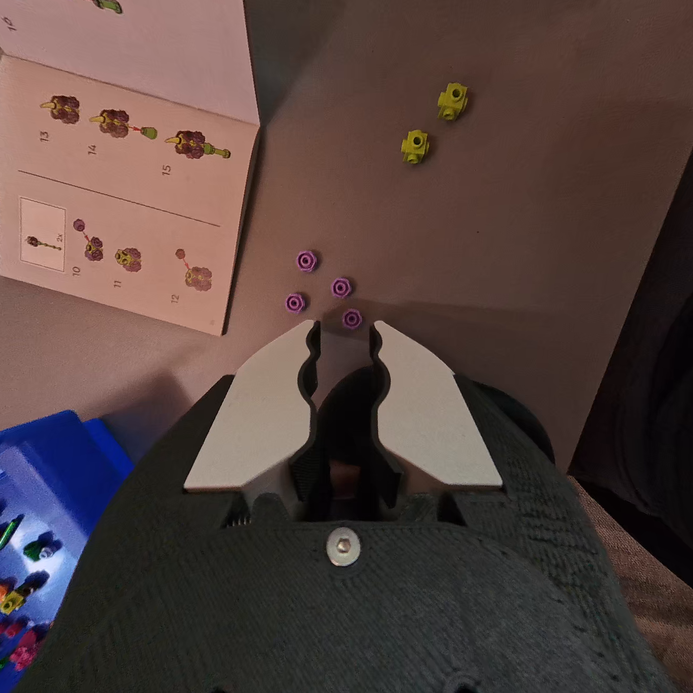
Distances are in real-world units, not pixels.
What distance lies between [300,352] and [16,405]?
0.619ft

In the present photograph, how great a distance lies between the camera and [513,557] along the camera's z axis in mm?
48

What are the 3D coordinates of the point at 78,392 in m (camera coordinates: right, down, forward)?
(-0.152, 0.026, 0.165)

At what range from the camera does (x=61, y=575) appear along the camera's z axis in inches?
7.21

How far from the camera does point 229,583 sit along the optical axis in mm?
45

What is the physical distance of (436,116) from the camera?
13.2 centimetres

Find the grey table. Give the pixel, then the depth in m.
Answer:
(487,243), 0.140 m

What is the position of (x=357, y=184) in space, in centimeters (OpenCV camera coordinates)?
(0.5, -7.7, 13.9)

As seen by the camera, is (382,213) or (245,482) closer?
(245,482)

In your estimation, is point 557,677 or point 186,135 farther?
point 186,135

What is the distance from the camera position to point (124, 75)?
12.8 cm

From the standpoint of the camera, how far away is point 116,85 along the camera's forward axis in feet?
0.437

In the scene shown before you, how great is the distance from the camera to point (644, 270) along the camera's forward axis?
0.150 m

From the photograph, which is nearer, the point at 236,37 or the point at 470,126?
the point at 236,37

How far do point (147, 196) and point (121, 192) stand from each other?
0.042ft

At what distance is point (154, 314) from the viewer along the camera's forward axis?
15.4cm

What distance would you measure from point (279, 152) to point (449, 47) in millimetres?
86

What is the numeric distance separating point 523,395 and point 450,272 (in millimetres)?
75
